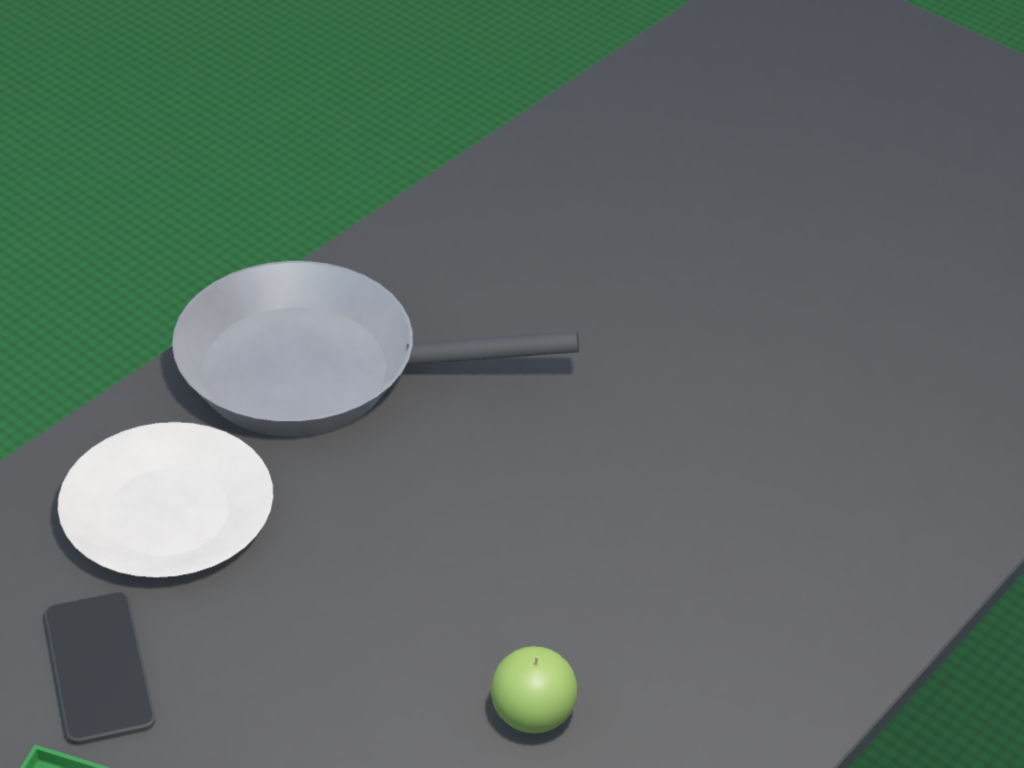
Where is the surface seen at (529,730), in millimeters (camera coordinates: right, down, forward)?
(15, 294, 1732)

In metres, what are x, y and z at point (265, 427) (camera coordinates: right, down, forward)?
(-0.240, 0.042, 1.986)

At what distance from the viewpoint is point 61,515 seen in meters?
1.888

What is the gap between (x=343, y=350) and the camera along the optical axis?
6.880 ft

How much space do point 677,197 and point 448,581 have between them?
0.634 metres

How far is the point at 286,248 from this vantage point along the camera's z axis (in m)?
3.565

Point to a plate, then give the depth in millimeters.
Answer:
(165, 499), 1935 millimeters

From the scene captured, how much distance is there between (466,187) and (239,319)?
336 mm

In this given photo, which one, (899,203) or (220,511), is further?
(899,203)

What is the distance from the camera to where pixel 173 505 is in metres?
1.930

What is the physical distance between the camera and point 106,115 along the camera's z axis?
382.6 centimetres

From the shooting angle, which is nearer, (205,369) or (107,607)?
(107,607)

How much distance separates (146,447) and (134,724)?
328 mm

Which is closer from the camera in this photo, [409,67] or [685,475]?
[685,475]

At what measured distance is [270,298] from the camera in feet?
7.006

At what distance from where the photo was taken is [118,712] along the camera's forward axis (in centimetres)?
174.6

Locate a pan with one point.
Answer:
(313, 346)

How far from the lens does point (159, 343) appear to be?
337.3 cm

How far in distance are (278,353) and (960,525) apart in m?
0.703
